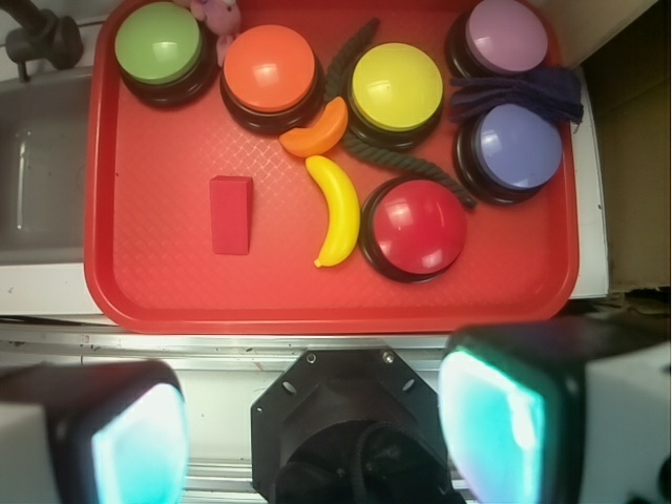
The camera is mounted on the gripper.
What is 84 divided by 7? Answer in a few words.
It is 12

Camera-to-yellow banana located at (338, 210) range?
27.1 centimeters

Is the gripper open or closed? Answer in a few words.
It is open

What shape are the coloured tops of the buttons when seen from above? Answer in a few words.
Round, like circles

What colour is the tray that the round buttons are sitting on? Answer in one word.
Red

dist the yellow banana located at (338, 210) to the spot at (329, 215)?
1.0 centimeters

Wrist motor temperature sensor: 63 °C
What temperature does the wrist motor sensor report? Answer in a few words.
63 °C

